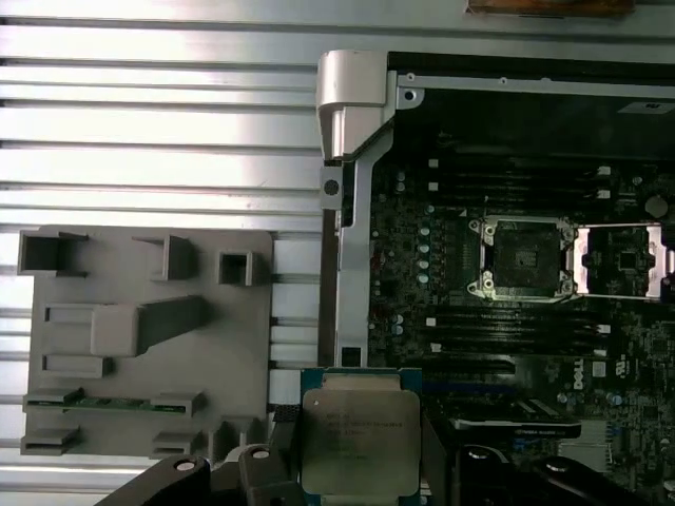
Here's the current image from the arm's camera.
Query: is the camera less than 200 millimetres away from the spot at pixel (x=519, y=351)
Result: no
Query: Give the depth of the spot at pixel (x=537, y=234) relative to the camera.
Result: Somewhere near 367 millimetres.
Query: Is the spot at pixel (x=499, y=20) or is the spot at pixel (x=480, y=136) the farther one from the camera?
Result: The spot at pixel (x=499, y=20) lies farther out.
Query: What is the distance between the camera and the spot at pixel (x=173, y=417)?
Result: That's 377 millimetres.
